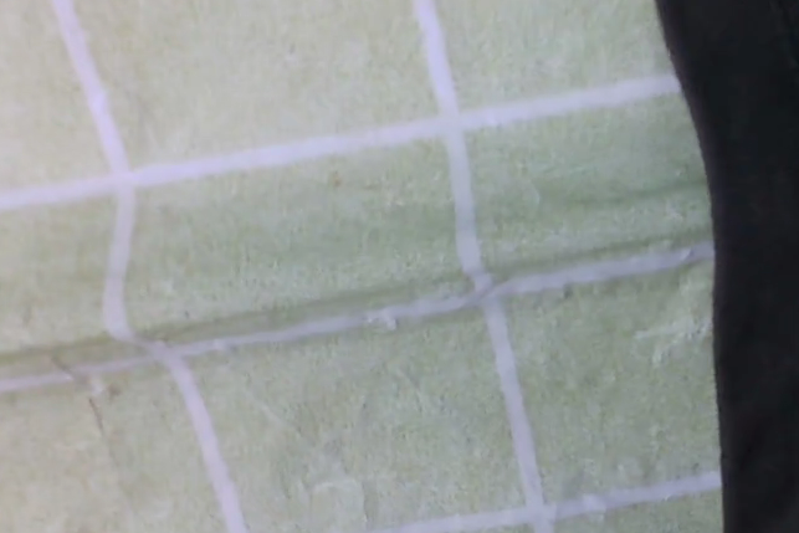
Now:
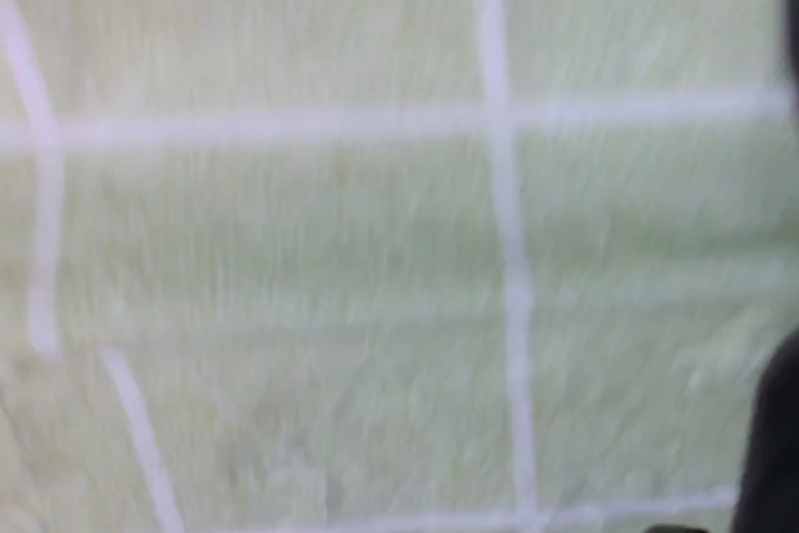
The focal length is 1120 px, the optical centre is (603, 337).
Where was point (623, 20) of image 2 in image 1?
[532, 32]
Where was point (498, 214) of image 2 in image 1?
[464, 208]
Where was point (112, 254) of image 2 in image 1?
[168, 267]
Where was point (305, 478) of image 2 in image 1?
[344, 483]
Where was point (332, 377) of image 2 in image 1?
[354, 378]
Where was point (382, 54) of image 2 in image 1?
[355, 86]
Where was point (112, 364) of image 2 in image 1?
[182, 383]
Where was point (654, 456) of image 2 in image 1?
[645, 435]
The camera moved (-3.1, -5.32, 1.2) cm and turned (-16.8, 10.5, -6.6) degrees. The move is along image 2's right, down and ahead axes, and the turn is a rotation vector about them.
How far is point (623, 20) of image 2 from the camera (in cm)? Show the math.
Same point in image 1: (532, 32)
Lens distortion: small
Without the rotation = (532, 32) rotated by (16.8, -10.5, 6.6) degrees = (358, -400)
Parallax in y = -400 - 20 = -420 px
Pixels from centre = -400 - 337 = -737 px
Depth = (focal length · move down - pixels from centre · move ahead) / parallax = (1120 · (-5.32) - (-737) · 1.2) / (-420) = (-5958.4 - (-884.4)) / (-420) = -5074 / (-420) = 12.1 cm
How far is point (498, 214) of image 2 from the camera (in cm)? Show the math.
Same point in image 1: (464, 208)
Lens distortion: small
Without the rotation = (464, 208) rotated by (16.8, -10.5, 6.6) degrees = (264, -191)
Parallax in y = -191 - 214 = -405 px
Pixels from centre = -191 - 337 = -528 px
Depth = (focal length · move down - pixels from centre · move ahead) / parallax = (1120 · (-5.32) - (-528) · 1.2) / (-405) = (-5958.4 - (-633.6)) / (-405) = -5324.8 / (-405) = 13.1 cm
